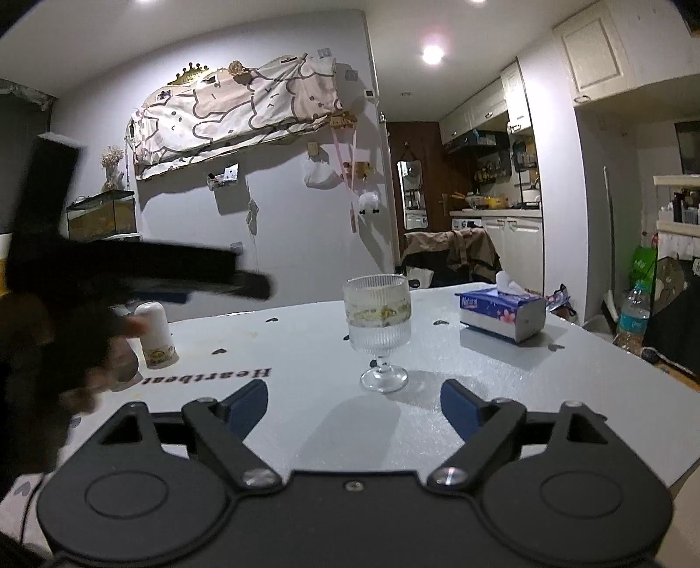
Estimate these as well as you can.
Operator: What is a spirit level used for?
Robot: It is used to check whether a surface is perfectly horizontal or vertical.
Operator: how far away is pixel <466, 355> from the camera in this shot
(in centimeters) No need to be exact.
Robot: 43
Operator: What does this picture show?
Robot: A ribbed, stemmed glass and a tissue box sit on a white table in a home, with dark gripper parts in the foreground.
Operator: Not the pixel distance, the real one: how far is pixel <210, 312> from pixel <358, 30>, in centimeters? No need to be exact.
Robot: 150
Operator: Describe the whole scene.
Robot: A white table with small dark hearts and lettering on it holds a clear stemmed glass, a tissue box and a white cylindrical container. Behind it are a pale wall with a patterned cloth hung high up and a kitchen area with light-coloured cabinets. Dark gripper parts fill the bottom of the view, and a blurry dark object held in a hand is on the left.
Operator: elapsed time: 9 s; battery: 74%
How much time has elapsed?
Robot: 9 seconds
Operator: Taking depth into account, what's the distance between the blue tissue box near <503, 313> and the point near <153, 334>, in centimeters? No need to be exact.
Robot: 58
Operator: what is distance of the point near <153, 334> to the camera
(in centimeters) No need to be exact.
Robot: 50
